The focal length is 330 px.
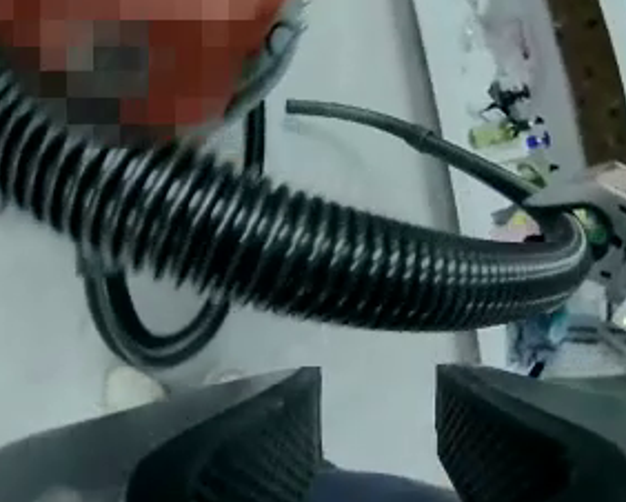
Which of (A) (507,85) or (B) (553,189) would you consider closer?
(B) (553,189)

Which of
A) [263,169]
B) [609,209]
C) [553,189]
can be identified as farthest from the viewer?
[263,169]

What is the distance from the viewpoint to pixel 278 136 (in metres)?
0.647

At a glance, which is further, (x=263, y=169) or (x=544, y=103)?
(x=544, y=103)

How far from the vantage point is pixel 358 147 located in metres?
0.766

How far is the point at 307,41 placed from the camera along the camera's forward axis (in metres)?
0.678

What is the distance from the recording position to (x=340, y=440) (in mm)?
713

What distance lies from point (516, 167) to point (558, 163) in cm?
43.2

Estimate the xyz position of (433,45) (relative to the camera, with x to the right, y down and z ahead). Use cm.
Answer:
(29.2, -51.8, 71.1)

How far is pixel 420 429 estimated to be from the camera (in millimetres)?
876

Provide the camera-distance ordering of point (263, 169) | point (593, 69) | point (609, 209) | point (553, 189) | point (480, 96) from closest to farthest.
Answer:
point (609, 209), point (553, 189), point (263, 169), point (480, 96), point (593, 69)

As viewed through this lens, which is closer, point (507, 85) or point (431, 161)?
point (507, 85)

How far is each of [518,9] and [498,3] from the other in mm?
133

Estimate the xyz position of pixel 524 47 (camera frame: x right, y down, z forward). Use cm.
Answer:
(70.7, -69.2, 87.2)

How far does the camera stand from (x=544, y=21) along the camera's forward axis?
34.99 inches

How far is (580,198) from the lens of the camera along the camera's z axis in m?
0.225

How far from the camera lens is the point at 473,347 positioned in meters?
1.021

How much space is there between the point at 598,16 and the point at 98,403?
1.702 metres

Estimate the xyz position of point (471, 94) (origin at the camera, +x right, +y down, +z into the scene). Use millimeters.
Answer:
(390, -392, 720)

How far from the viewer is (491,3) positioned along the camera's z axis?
0.738 m

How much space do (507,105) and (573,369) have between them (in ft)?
3.479

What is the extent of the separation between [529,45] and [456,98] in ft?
1.773

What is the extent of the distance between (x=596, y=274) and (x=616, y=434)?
277mm
